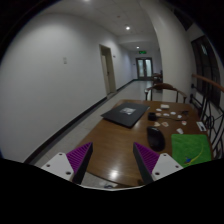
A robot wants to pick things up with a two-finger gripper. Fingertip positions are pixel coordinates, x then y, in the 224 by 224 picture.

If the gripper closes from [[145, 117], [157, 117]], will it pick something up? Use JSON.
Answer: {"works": true}

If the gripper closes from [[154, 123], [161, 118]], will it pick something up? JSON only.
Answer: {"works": false, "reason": "misses"}

